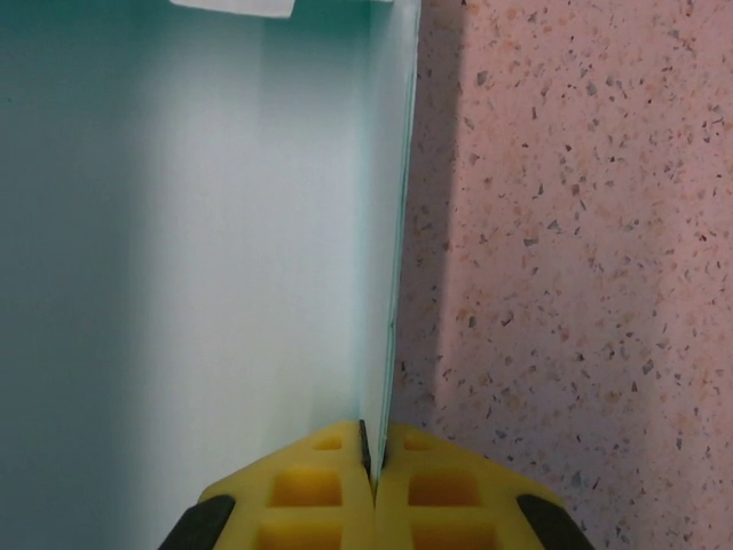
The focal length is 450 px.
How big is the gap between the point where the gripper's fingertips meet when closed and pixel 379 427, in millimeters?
17

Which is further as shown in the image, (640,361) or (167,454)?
(640,361)

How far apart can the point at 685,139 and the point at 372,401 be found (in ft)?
0.417

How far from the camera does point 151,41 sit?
92 mm

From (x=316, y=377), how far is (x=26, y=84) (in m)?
0.083

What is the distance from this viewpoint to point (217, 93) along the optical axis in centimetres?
9.6

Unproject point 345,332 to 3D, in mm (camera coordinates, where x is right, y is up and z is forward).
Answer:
(-5, -12, 102)

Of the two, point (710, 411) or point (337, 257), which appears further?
point (710, 411)

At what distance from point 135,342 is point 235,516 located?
0.168 feet

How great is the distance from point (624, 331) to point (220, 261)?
115 mm

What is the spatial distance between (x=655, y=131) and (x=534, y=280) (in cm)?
6.1

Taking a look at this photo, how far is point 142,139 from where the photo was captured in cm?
9.2

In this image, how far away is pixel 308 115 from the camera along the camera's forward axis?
10.0 cm

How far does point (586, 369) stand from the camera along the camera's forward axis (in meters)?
0.128

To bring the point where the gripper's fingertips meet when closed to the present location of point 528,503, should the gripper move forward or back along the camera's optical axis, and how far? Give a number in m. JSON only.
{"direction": "back", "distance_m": 0.034}

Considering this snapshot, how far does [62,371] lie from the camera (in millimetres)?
91

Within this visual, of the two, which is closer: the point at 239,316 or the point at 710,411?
the point at 239,316

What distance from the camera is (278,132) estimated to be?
99mm

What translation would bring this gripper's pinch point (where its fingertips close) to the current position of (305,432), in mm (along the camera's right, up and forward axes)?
(-16, 0, 8)

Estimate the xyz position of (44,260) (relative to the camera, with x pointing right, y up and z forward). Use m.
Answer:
(-0.065, 0.004, 0.089)

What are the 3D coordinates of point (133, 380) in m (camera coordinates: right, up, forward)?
(-0.050, -0.021, 0.094)

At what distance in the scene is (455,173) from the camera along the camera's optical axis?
11.5cm

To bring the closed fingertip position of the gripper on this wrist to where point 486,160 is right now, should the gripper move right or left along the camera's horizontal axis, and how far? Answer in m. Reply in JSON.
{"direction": "right", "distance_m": 0.029}

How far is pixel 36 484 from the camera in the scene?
0.090 metres

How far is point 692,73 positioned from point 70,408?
0.189 metres
